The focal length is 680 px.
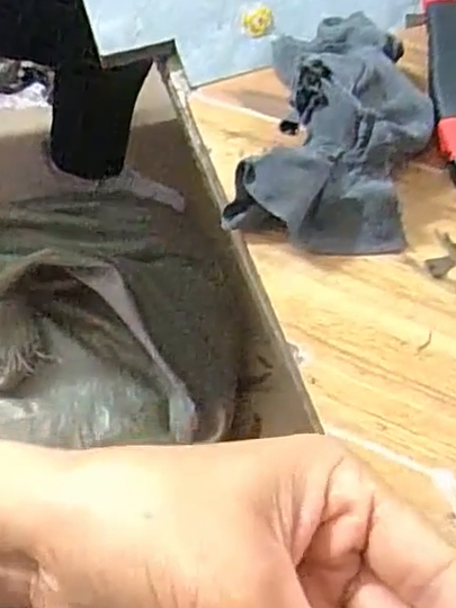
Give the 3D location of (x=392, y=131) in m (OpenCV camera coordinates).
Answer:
(0.072, -0.075, 0.305)

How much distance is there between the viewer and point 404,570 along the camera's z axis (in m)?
0.161

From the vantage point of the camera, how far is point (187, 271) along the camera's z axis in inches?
37.60

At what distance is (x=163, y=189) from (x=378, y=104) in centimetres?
86.9

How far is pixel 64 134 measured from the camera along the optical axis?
1.103 m

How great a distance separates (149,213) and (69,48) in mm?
239

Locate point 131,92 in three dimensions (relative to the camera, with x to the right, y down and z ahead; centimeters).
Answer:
(-13.9, -30.1, 100.1)

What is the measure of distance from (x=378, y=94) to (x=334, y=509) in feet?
0.696

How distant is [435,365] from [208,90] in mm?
188

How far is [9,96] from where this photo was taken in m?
1.350

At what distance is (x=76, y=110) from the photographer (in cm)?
105.5

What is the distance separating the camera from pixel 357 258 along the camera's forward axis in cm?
30.3

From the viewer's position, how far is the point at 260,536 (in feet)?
0.506

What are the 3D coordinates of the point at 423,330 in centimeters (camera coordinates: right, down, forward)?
(8.1, 1.1, 28.2)

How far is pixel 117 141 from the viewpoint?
1096 millimetres

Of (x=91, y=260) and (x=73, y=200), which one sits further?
(x=73, y=200)

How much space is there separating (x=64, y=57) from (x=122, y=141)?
0.169m

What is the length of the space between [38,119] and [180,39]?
1056mm

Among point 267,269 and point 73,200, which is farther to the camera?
point 73,200

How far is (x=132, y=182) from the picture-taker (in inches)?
43.04

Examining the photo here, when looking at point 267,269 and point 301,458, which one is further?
point 267,269

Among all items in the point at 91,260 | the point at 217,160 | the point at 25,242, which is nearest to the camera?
the point at 217,160

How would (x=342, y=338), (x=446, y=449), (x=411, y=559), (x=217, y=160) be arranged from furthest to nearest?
(x=217, y=160) → (x=342, y=338) → (x=446, y=449) → (x=411, y=559)
